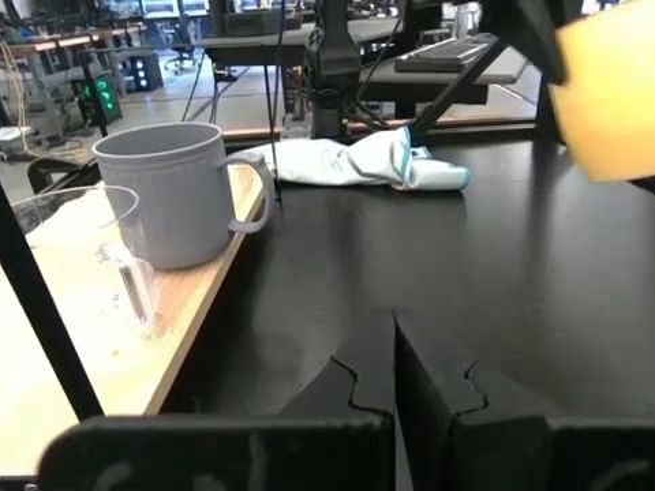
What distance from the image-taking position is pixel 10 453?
0.205 metres

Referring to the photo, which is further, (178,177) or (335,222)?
(335,222)

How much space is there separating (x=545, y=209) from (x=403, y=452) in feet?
1.166

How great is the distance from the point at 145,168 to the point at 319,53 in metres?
0.442

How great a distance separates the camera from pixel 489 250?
1.348 feet

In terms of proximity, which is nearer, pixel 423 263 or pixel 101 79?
pixel 423 263

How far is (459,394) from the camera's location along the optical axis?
0.201ft

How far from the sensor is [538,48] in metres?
0.284

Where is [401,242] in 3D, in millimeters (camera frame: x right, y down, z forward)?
(74, -3, 437)

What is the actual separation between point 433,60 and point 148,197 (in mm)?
823

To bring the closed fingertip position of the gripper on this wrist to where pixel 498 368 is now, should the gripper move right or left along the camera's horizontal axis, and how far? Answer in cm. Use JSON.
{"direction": "right", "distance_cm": 9.2}

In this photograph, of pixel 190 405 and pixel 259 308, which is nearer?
pixel 190 405

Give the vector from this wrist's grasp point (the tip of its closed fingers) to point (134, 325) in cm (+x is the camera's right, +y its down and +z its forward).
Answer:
(-11.3, 2.0, 11.9)

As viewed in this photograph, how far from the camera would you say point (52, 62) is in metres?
3.881

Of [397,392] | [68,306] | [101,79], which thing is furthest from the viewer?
[101,79]

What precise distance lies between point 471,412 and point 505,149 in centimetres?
68.3

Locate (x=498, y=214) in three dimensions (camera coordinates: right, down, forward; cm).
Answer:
(18.8, -3.4, 47.5)

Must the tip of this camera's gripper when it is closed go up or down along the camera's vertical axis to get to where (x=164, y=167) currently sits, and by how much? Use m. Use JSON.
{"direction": "up", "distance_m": 0.070}

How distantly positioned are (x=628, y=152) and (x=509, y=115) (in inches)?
21.94

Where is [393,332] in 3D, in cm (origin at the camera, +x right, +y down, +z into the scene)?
(1.3, 1.7, 8.6)

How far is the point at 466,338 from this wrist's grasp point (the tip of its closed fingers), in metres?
0.215

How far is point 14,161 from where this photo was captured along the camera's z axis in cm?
349.4

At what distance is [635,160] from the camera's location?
272 mm

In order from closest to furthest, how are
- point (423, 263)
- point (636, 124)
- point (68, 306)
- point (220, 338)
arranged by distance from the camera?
point (68, 306) < point (636, 124) < point (220, 338) < point (423, 263)

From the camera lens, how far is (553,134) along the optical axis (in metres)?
0.700

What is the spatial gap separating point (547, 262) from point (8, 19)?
4.379 m

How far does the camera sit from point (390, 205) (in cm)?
51.7
